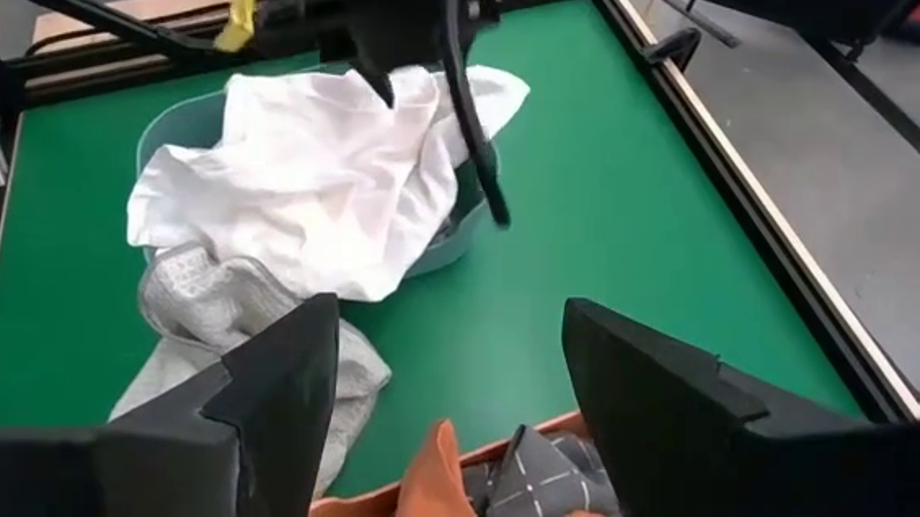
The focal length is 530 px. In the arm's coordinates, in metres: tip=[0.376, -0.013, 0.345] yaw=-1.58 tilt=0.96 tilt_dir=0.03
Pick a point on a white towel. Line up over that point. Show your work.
White towel: at (317, 196)
Spot straight below the gripper: (450, 487)
Error right in the picture ≈ -0.093 m
Error up in the picture ≈ 0.204 m
Picture right, in the arm's axes = (cos(yaw), sin(yaw)) = (cos(-1.58), sin(-1.58)) = (-0.009, -1.000)
Picture up, in the arm's axes = (-sin(yaw), cos(yaw)) = (1.000, -0.009)
Move = error right × picture right + error up × picture up = -0.093 × (-0.009, -1.000) + 0.204 × (1.000, -0.009) = (0.205, 0.091) m
Goal = tip + move = (0.376, -0.013) + (0.205, 0.091) = (0.581, 0.078) m
Distance to move = √(0.205² + 0.091²) = 0.224 m
Lined up to begin with (within 0.02 m)? 0.224 ≥ 0.02, so no
